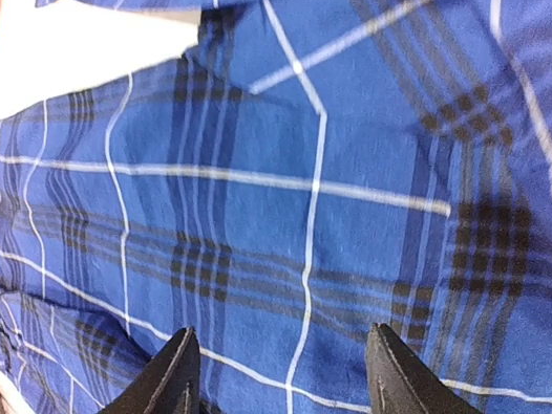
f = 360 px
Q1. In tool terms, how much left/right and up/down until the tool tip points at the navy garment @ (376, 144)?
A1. 43 mm to the right and 29 mm up.

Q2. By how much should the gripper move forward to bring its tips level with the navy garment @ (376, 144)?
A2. 82 mm.

